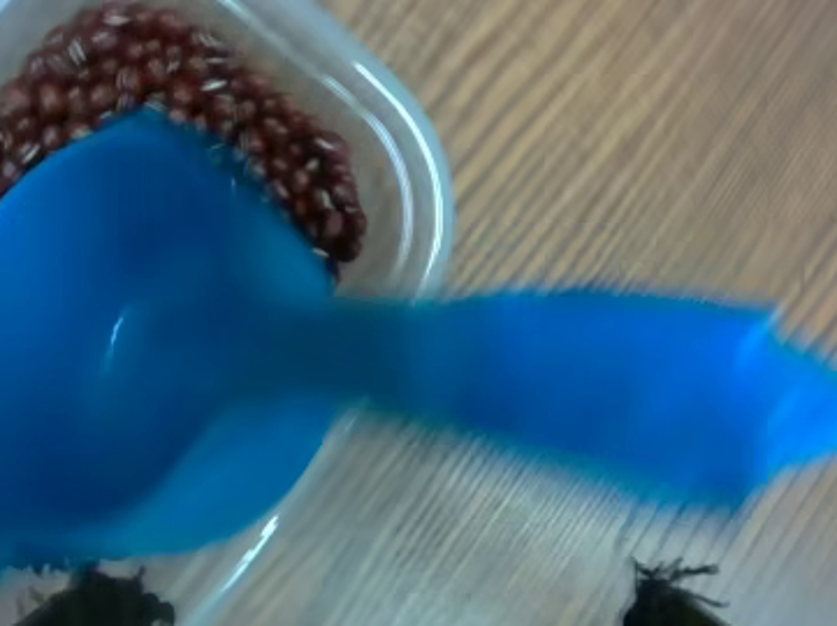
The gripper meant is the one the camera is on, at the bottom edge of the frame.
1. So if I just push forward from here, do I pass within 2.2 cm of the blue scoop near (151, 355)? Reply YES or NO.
NO.
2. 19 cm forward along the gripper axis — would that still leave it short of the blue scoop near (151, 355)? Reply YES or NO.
NO.
